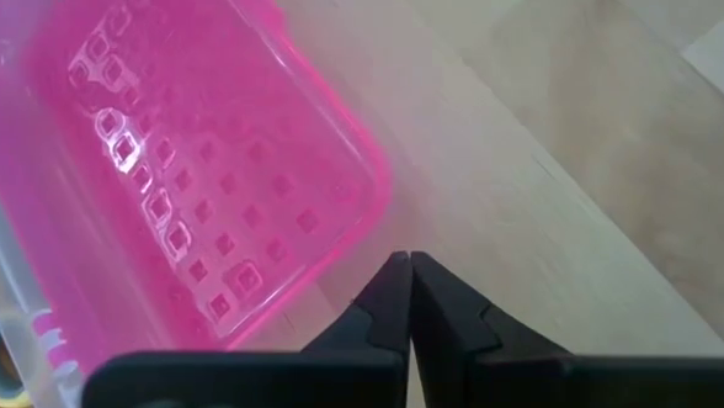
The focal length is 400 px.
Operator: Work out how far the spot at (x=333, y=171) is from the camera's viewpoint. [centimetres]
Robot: 14.9 cm
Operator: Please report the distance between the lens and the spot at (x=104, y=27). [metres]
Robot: 0.190 m
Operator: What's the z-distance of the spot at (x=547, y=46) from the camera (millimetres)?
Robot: 135 mm
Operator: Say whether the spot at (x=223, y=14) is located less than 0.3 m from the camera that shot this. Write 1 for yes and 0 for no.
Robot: 1
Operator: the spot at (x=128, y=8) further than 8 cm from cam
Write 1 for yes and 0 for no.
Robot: 1
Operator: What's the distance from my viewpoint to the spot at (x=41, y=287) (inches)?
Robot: 6.8 in
